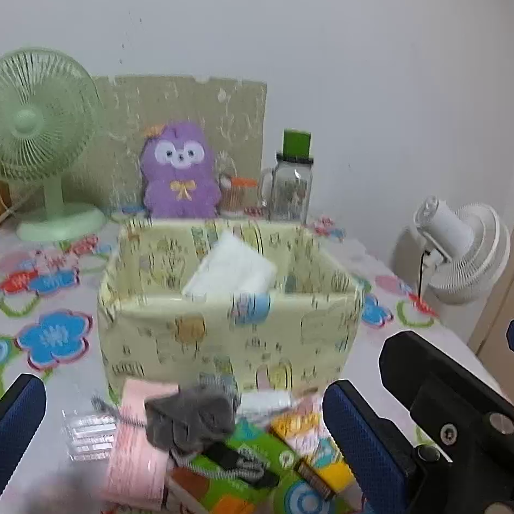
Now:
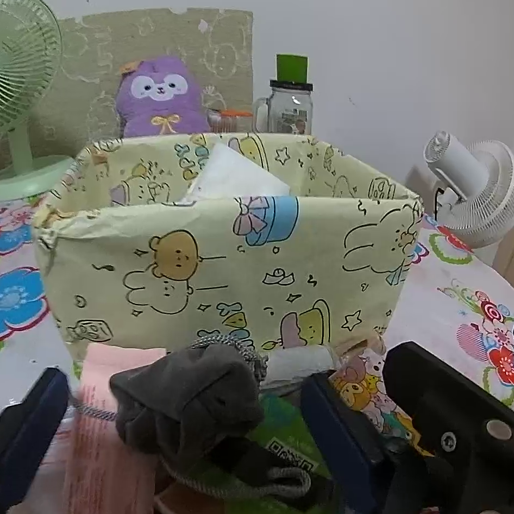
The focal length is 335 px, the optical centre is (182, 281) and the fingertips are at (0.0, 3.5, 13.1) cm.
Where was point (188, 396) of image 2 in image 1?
[194, 412]
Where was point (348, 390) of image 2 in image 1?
[297, 420]
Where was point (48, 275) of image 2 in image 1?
[107, 333]
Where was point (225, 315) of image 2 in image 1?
[219, 365]
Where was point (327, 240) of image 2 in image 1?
[289, 323]
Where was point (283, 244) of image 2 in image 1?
[260, 325]
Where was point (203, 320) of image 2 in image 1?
[204, 368]
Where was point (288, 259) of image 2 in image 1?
[262, 334]
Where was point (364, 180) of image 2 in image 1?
[329, 271]
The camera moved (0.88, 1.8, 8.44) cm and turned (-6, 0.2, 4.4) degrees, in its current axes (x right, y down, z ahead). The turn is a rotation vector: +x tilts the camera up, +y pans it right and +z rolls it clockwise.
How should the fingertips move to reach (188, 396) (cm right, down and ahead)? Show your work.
Same point in image 1: (194, 412)
Lens distortion: too large to triangulate
Estimated depth ≈ 10.0 cm
Right of the camera ≈ 0.2 cm
Down from the camera ≈ 3.6 cm
From the fingertips = (right, down, depth) − fingertips = (0.2, 3.6, 10.0) − (0.0, 3.5, 13.1) = (0.2, 0.1, -3.1) cm
Is that point where the fingertips would close? maybe
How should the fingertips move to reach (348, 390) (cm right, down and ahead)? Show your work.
Same point in image 1: (297, 420)
Lens distortion: noticeable, but triangulation still works here
With the camera's turn undone = (297, 420) rotated by (6, -0.2, -4.4) degrees = (300, 372)
Shift in x = 300 − 348 = -48 px
Pixels from centre = 300 − 182 = 118 px
Depth = (focal length × move right − pixels from centre × move ahead) ÷ shift = (335 × 0.88 − 118 × 8.44) ÷ (-48) = (294.8 − 995.92) ÷ (-48) = -701.12 ÷ (-48) = 14.6 cm
Right of the camera ≈ 8.3 cm
Down from the camera ≈ 5.4 cm
From the fingertips = (right, down, depth) − fingertips = (8.3, 5.4, 14.6) − (0.0, 3.5, 13.1) = (8.3, 1.9, 1.5) cm
Is that point where the fingertips would close? no
